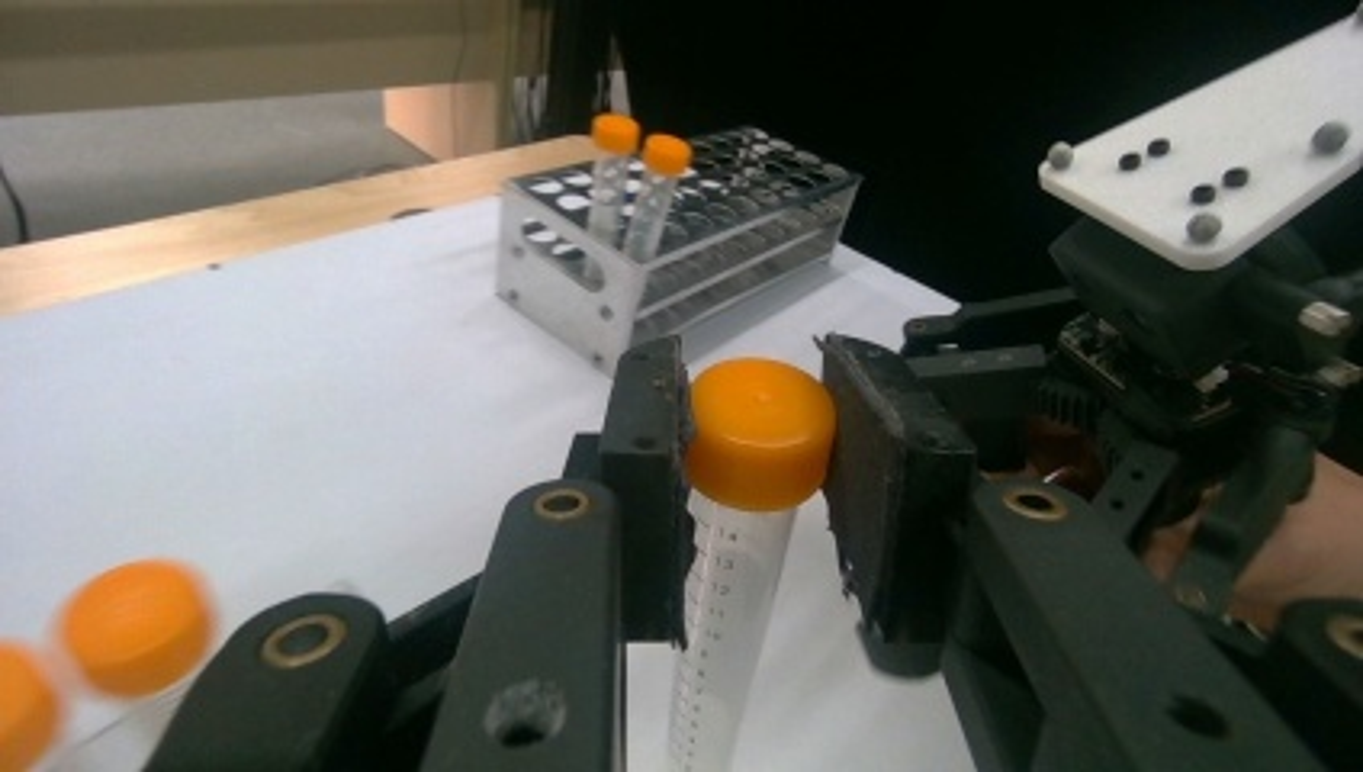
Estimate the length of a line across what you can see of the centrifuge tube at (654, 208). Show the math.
Actual size ≈ 6.1 cm
Edge pixels: (644, 259), (670, 136)
Size in the image = √((670 − 644)² + (259 − 136)²) = 126 px
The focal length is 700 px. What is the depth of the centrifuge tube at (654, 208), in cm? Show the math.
Distance = focal length × actual size / size in the image = 700 × 6.1 / 126 = 33.9 cm
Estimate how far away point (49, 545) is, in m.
0.248
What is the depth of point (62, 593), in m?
0.236
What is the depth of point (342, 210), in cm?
50.1
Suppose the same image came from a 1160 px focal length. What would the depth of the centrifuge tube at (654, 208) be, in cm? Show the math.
Distance = focal length × actual size / size in the image = 1160 × 6.1 / 126 = 56.2 cm
